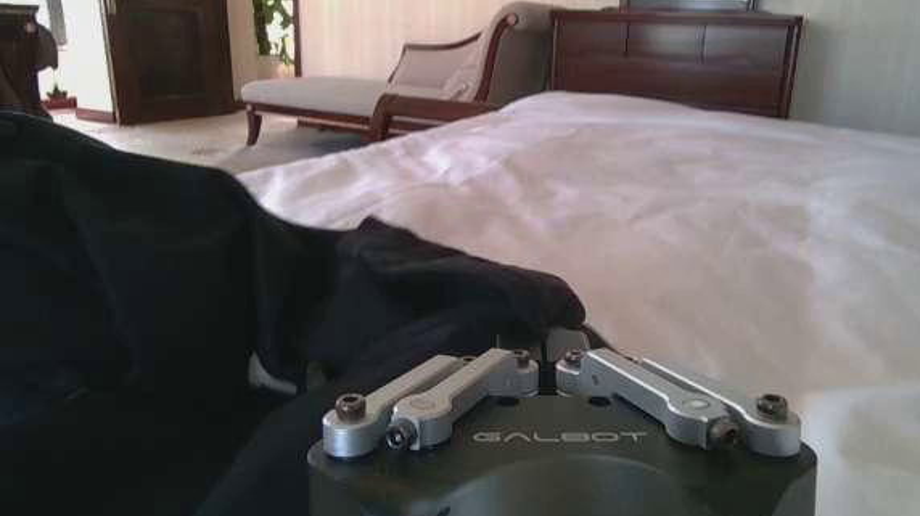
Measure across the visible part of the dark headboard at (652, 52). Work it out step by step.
Actual span ≈ 113.0 cm
Opposite edges: (554, 43), (795, 67)
Apparent span = √((795 − 554)² + (67 − 43)²) = 242 px
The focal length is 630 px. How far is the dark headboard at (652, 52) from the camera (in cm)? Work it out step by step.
Distance = focal length × actual span ÷ apparent span = 630 × 113.0 ÷ 242 = 294.2 cm
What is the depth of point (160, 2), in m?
4.361
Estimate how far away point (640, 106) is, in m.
1.403
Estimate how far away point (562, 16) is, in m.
3.135
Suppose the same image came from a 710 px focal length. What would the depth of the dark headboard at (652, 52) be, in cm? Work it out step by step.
Distance = focal length × actual span ÷ apparent span = 710 × 113.0 ÷ 242 = 331.5 cm
